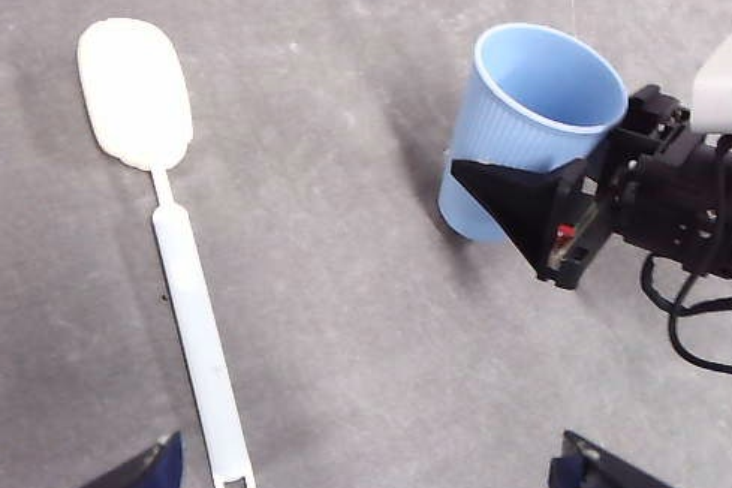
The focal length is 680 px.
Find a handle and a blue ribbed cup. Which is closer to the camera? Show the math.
Handle: at (207, 370), depth: about 34.5 cm
Blue ribbed cup: at (544, 98), depth: about 40.5 cm
Compare the depths: 34.5 < 40.5
Closer: handle
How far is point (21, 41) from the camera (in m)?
0.42
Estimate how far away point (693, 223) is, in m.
0.33
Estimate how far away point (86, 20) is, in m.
0.44
